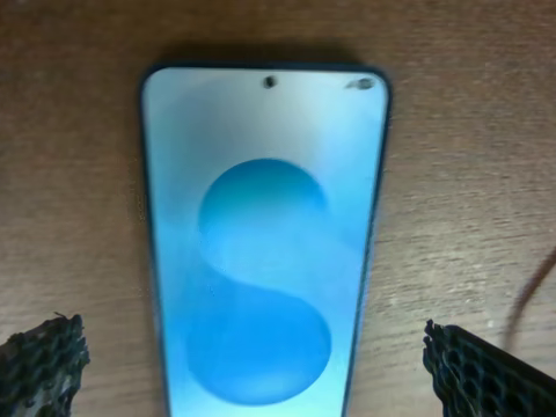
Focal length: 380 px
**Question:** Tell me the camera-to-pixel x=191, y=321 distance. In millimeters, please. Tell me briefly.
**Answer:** Pixel x=191, y=321 is at a depth of 138 mm.

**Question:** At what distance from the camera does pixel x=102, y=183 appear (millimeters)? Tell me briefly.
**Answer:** From the viewpoint of this photo, pixel x=102, y=183 is 122 mm away.

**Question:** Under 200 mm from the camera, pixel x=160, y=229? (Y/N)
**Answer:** Y

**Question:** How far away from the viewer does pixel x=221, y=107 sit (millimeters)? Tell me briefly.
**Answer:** From the lens, pixel x=221, y=107 is about 114 mm away.

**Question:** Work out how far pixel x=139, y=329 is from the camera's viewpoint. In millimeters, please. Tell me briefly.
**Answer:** From the lens, pixel x=139, y=329 is about 143 mm away.

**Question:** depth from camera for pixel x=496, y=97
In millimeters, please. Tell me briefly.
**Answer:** Measured from the camera, pixel x=496, y=97 is 133 mm away.

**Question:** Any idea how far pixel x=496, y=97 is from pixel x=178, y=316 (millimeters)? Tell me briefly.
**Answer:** The estimated distance from pixel x=178, y=316 to pixel x=496, y=97 is 138 mm.

